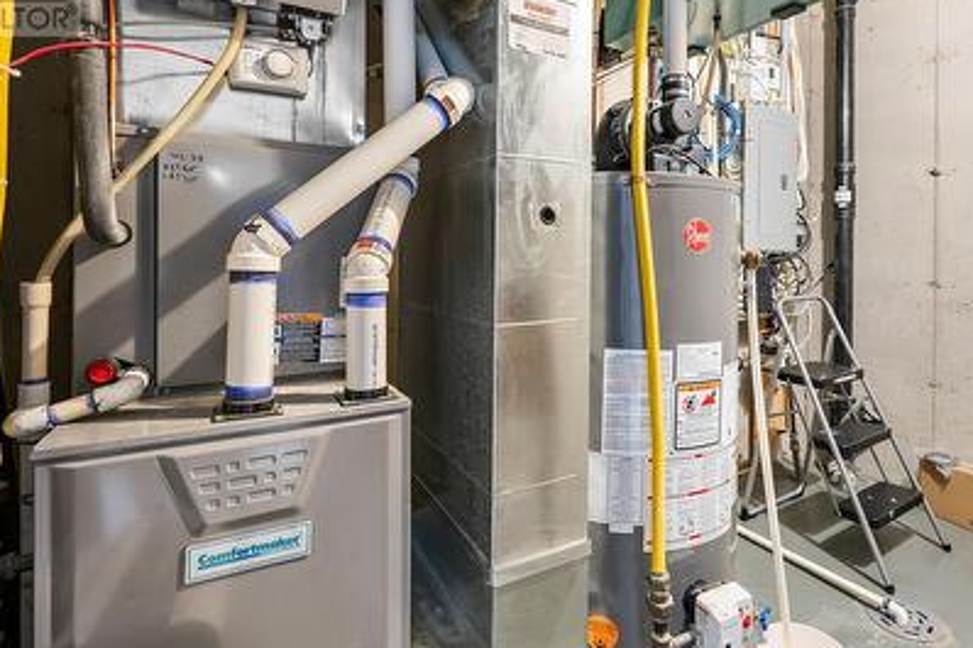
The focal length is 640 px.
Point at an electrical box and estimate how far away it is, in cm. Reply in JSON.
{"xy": [771, 179], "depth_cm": 261.2}
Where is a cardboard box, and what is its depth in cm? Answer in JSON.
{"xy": [971, 500], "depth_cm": 247.5}
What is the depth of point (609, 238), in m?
1.295
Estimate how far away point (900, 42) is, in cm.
281.9
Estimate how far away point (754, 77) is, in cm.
293.2
